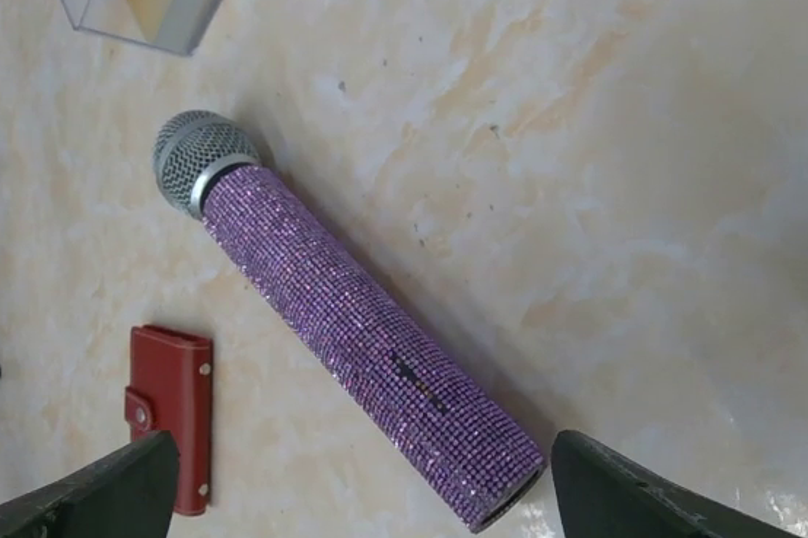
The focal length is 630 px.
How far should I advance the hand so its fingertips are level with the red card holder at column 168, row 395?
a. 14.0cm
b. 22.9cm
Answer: a. 14.0cm
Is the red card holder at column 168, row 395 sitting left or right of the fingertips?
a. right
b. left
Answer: b. left
